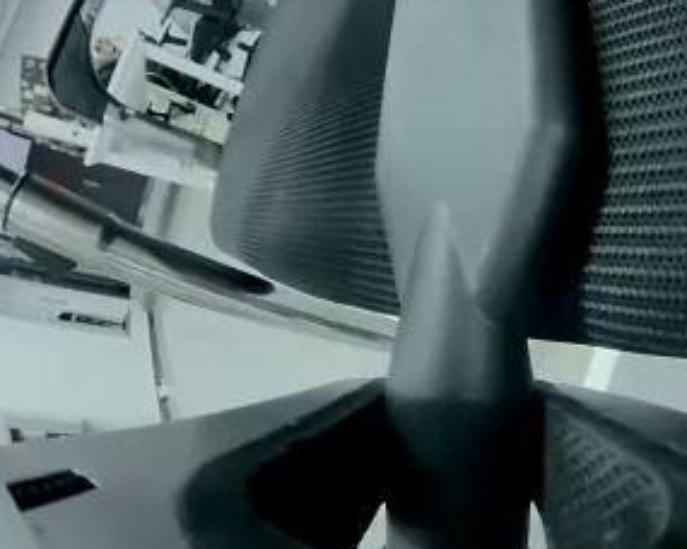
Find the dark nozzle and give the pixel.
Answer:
(488,66)

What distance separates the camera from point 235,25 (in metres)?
2.02

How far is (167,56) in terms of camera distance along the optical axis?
1568 mm

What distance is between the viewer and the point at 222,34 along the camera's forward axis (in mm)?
1967

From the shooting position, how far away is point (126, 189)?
233.59 inches

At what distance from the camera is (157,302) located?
5078mm

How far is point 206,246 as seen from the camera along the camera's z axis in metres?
2.83
